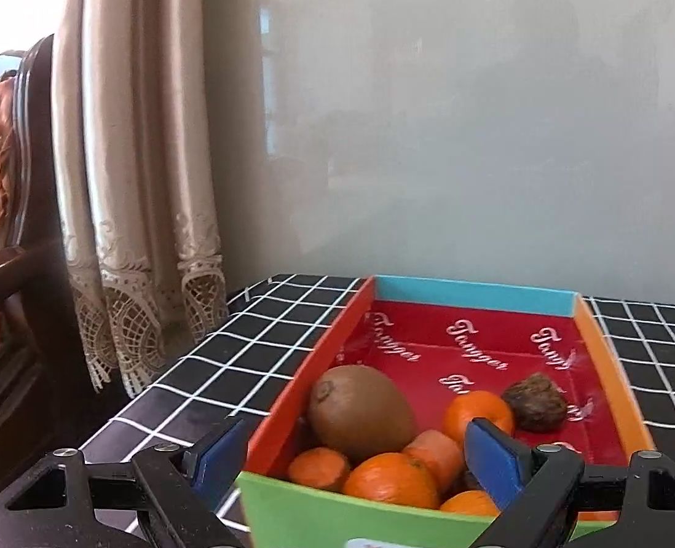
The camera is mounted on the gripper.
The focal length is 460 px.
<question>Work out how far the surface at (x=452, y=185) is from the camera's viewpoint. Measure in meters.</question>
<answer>0.516</answer>
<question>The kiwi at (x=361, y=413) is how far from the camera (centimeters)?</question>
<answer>20.7</answer>
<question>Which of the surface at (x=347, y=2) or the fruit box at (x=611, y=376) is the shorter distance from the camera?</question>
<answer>fruit box at (x=611, y=376)</answer>
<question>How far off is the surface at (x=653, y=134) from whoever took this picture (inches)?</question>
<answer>16.5</answer>
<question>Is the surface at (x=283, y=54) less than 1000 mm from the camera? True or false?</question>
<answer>True</answer>
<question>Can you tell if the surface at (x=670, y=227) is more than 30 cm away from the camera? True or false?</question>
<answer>True</answer>
